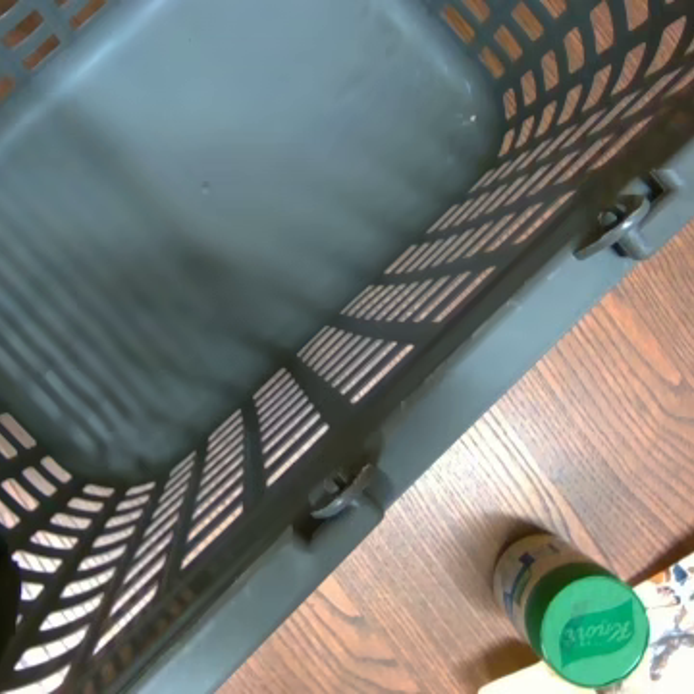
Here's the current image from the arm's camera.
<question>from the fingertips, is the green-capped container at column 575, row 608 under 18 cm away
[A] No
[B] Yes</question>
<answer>[A] No</answer>
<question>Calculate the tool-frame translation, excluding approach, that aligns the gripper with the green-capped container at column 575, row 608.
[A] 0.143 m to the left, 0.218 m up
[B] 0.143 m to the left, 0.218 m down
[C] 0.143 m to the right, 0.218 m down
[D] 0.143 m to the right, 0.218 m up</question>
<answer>[C] 0.143 m to the right, 0.218 m down</answer>
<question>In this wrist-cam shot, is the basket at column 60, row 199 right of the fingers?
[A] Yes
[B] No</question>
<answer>[B] No</answer>
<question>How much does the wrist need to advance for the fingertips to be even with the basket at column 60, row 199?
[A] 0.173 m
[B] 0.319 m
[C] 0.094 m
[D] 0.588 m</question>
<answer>[B] 0.319 m</answer>
